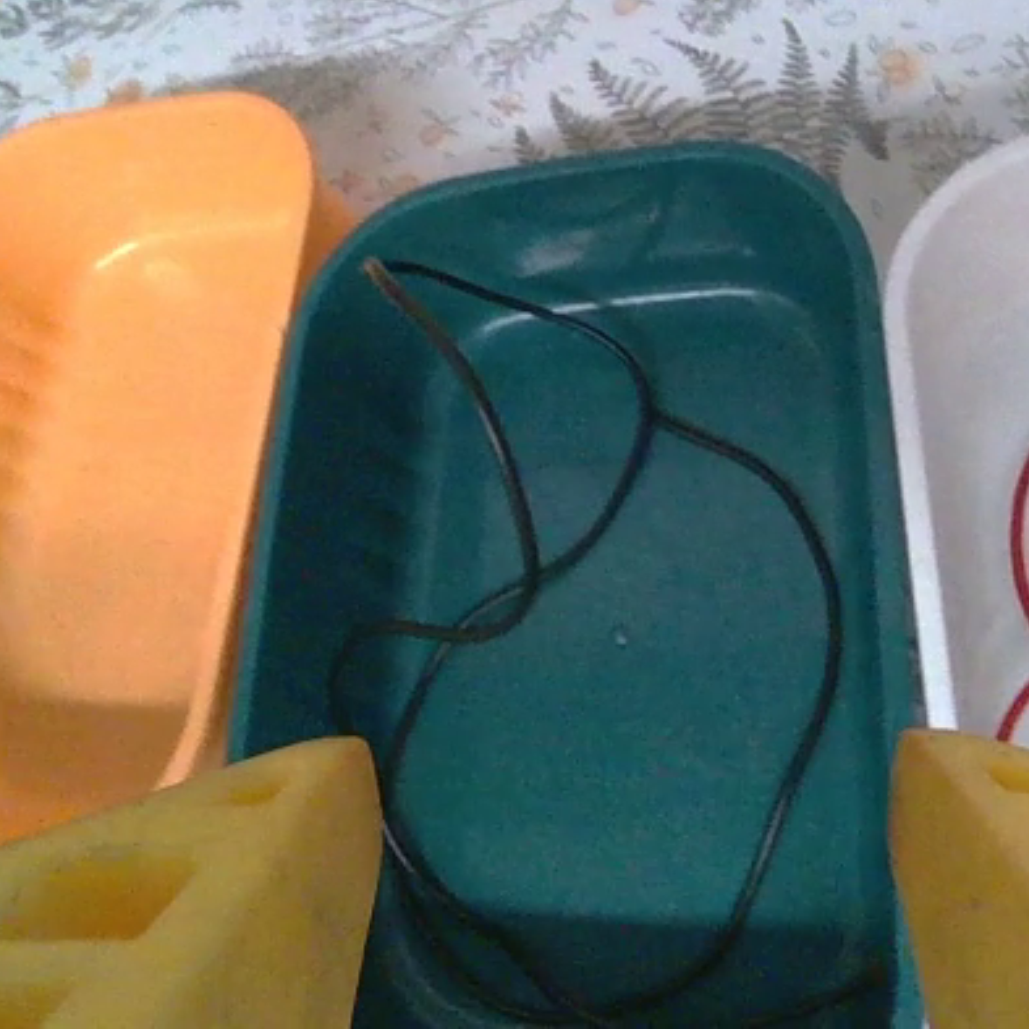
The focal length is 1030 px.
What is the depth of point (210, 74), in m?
0.441
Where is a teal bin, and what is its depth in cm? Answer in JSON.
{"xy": [595, 760], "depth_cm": 28.7}
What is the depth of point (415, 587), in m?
0.319
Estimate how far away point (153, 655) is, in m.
0.340
